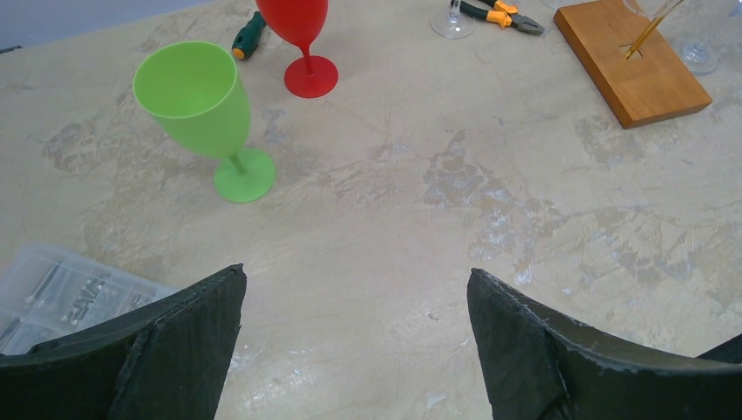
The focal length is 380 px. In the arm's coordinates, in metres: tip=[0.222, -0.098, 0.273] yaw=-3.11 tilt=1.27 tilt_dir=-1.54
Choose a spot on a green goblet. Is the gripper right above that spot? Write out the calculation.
Green goblet: at (189, 91)
Where the gripper would land: (367, 342)
Error right in the picture ≈ -0.169 m
Error up in the picture ≈ 0.212 m
Picture right, in the arm's axes = (cos(yaw), sin(yaw)) = (cos(-3.11), sin(-3.11)) = (-1.000, -0.032)
Picture up, in the arm's axes = (-sin(yaw), cos(yaw)) = (0.032, -1.000)
Move = error right · picture right + error up · picture up = -0.169 · (-1.000, -0.032) + 0.212 · (0.032, -1.000) = (0.176, -0.207) m
Target = tip + move = (0.222, -0.098) + (0.176, -0.207) = (0.398, -0.305) m
Distance to move = √(0.176² + (-0.207)²) = 0.272 m
Lined up (within 0.02 m)? 0.272 ≥ 0.02, so no
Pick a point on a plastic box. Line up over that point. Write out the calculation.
Plastic box: at (66, 292)
Where the gripper would land: (367, 342)
Error right in the picture ≈ -0.315 m
Error up in the picture ≈ 0.046 m
Picture right, in the arm's axes = (cos(yaw), sin(yaw)) = (cos(-3.11), sin(-3.11)) = (-1.000, -0.032)
Picture up, in the arm's axes = (-sin(yaw), cos(yaw)) = (0.032, -1.000)
Move = error right · picture right + error up · picture up = -0.315 · (-1.000, -0.032) + 0.046 · (0.032, -1.000) = (0.316, -0.036) m
Target = tip + move = (0.222, -0.098) + (0.316, -0.036) = (0.538, -0.134) m
Distance to move = √(0.316² + (-0.036)²) = 0.318 m
Lined up before moving (within 0.02 m)? 0.318 ≥ 0.02, so no
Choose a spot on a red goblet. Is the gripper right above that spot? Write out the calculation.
Red goblet: at (310, 80)
Where the gripper would land: (367, 342)
Error right in the picture ≈ -0.081 m
Error up in the picture ≈ 0.338 m
Picture right, in the arm's axes = (cos(yaw), sin(yaw)) = (cos(-3.11), sin(-3.11)) = (-1.000, -0.032)
Picture up, in the arm's axes = (-sin(yaw), cos(yaw)) = (0.032, -1.000)
Move = error right · picture right + error up · picture up = -0.081 · (-1.000, -0.032) + 0.338 · (0.032, -1.000) = (0.092, -0.335) m
Target = tip + move = (0.222, -0.098) + (0.092, -0.335) = (0.314, -0.433) m
Distance to move = √(0.092² + (-0.335)²) = 0.347 m
Lined up (within 0.02 m)? 0.347 ≥ 0.02, so no
